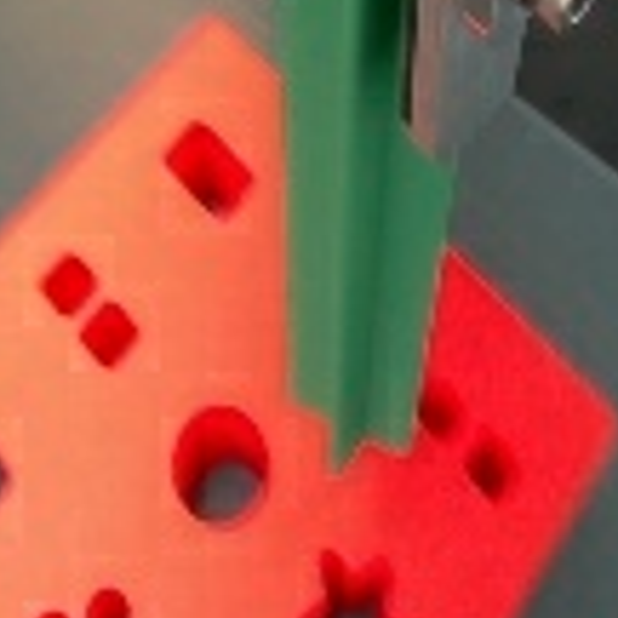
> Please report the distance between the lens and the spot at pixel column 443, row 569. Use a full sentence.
The spot at pixel column 443, row 569 has a depth from the camera of 0.338 m.
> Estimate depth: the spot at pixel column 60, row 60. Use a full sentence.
The depth at the spot at pixel column 60, row 60 is 0.469 m.
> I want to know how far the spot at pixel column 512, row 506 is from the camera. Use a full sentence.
The distance between the camera and the spot at pixel column 512, row 506 comes out to 0.346 m.
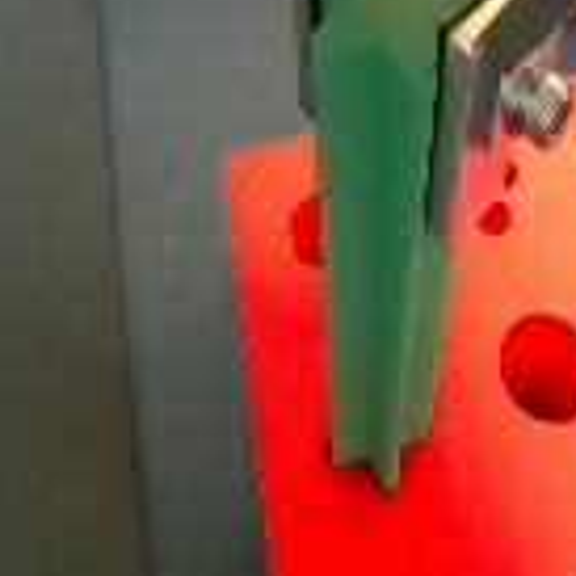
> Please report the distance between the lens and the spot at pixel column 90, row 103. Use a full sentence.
The spot at pixel column 90, row 103 has a depth from the camera of 0.381 m.
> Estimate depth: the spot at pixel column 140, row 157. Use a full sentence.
The depth at the spot at pixel column 140, row 157 is 0.378 m.
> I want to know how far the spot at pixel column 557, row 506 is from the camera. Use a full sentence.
The distance between the camera and the spot at pixel column 557, row 506 comes out to 0.210 m.
